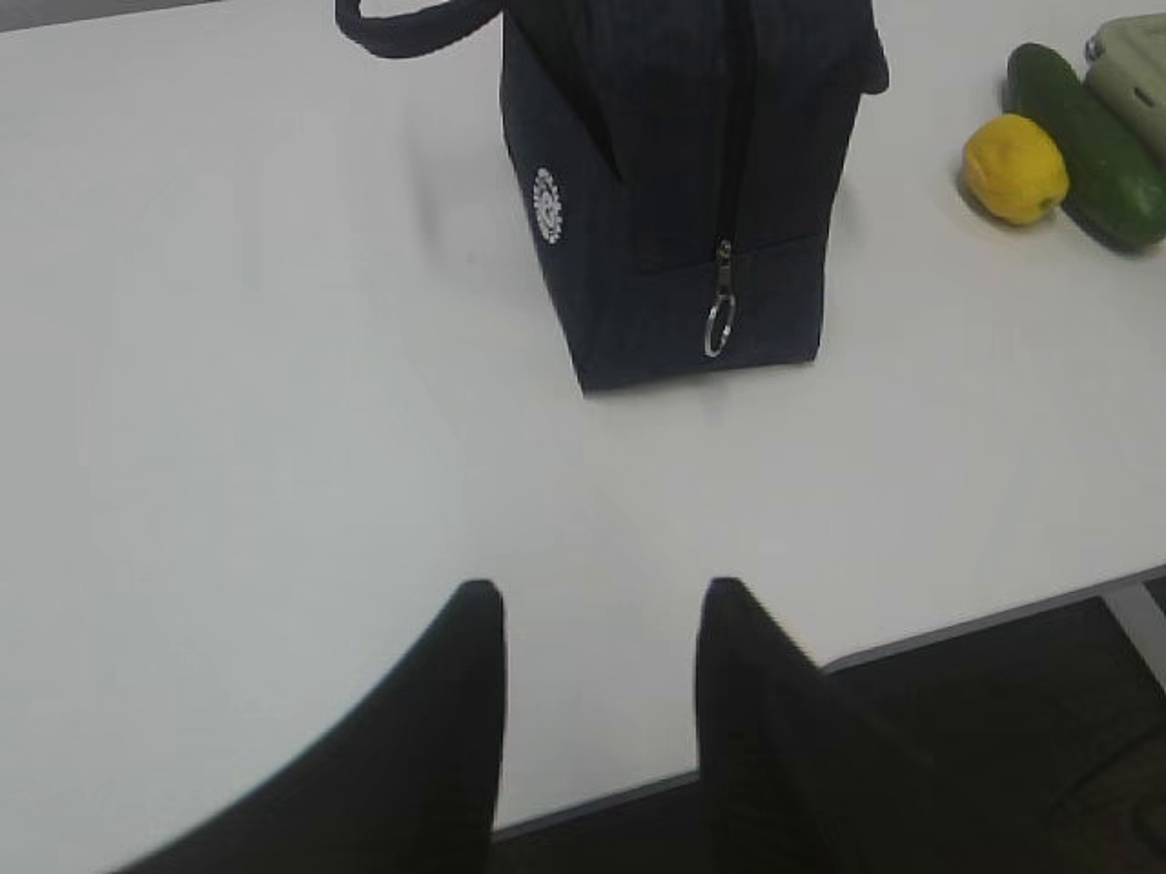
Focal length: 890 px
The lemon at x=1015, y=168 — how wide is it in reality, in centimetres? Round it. 6 cm
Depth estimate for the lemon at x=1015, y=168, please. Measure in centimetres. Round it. 47 cm
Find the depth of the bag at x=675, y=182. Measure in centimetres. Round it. 33 cm
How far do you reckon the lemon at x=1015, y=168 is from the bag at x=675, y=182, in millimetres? 244 mm
